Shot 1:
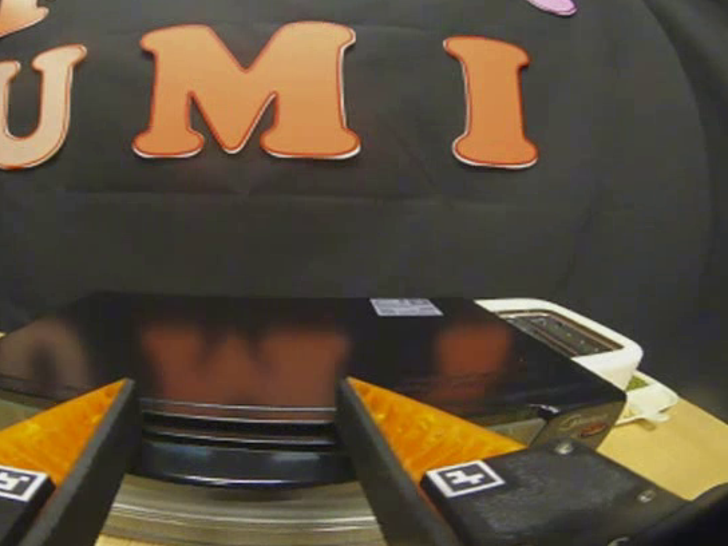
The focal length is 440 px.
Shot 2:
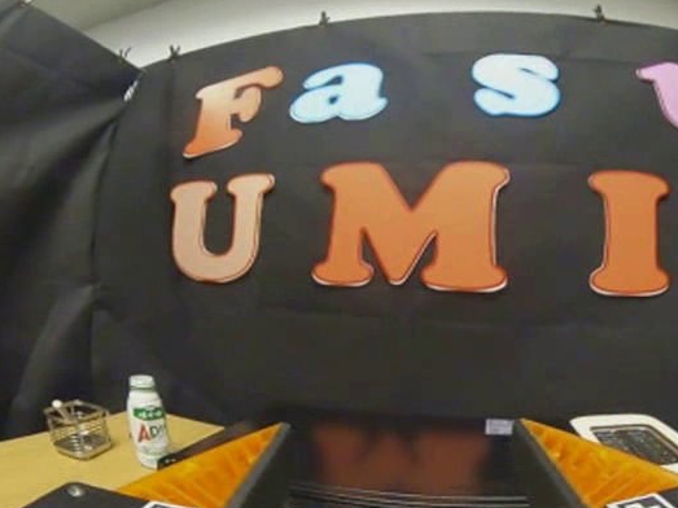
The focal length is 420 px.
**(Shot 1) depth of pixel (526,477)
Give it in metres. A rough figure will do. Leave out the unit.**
0.08

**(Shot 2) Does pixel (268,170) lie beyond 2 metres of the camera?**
No

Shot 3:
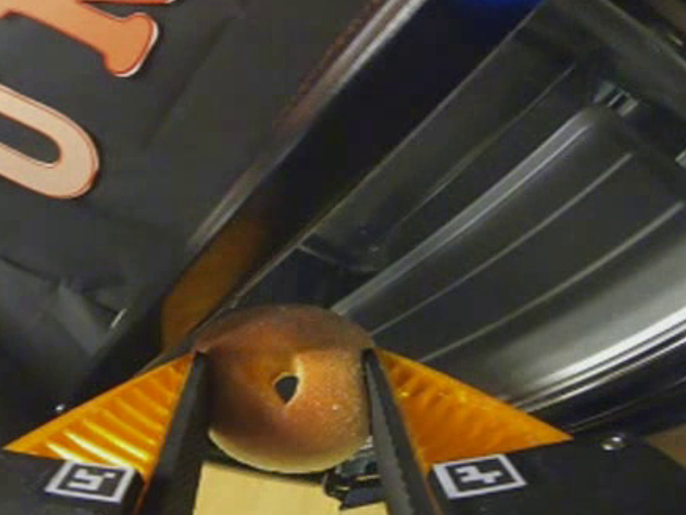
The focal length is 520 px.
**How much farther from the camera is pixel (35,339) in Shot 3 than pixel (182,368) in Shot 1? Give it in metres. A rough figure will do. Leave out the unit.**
0.76

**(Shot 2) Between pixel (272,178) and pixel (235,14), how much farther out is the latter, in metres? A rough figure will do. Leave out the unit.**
0.91

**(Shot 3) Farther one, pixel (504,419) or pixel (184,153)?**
pixel (184,153)

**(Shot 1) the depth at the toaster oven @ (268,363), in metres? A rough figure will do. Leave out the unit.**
0.21

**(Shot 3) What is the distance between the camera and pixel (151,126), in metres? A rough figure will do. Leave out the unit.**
0.70

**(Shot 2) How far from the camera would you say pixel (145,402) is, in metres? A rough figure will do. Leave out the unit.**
0.50

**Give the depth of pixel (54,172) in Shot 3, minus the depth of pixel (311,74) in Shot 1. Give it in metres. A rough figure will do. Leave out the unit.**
0.12

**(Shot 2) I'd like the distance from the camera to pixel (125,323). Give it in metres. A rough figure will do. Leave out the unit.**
1.01

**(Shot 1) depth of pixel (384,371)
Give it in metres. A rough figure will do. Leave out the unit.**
0.21

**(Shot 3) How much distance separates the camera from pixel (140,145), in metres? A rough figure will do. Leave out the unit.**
0.72

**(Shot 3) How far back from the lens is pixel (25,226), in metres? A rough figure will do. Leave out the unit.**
0.87

